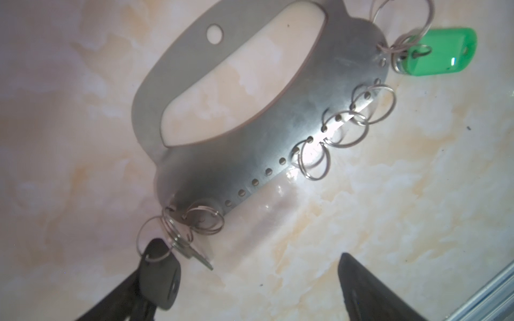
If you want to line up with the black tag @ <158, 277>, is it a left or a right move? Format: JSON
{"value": "left"}
